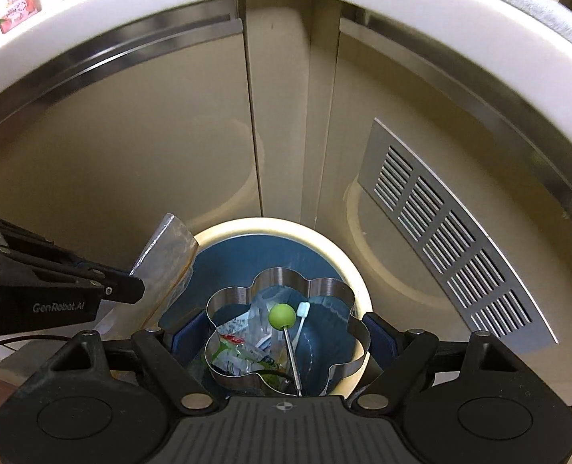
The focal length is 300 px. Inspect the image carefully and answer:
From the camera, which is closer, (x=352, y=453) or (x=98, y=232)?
(x=352, y=453)

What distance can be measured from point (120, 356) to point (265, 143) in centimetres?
30.5

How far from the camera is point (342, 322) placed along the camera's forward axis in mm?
401

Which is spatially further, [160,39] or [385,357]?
[160,39]

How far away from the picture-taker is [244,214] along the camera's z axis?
0.430 metres

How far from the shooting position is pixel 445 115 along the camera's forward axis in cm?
16.3

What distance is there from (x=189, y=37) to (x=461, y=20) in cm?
20.0

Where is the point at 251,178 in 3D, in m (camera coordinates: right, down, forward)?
(-0.044, -0.069, 0.380)

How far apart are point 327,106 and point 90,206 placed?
275mm

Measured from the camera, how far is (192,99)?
0.251m

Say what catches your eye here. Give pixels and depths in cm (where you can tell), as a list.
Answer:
- green ball (283,316): 13.1 cm
- grey vent grille (448,249): 21.2 cm
- clear plastic wrapper (169,249)
- flower-shaped metal ring (245,293)

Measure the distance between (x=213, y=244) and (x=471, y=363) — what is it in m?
0.365

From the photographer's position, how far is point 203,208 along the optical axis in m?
0.378

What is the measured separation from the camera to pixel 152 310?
209mm

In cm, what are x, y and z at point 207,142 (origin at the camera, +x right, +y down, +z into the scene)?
(-8.4, -9.5, 30.1)

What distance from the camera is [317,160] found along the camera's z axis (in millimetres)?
365

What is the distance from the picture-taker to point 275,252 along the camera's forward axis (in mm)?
433

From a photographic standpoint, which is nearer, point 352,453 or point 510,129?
point 352,453
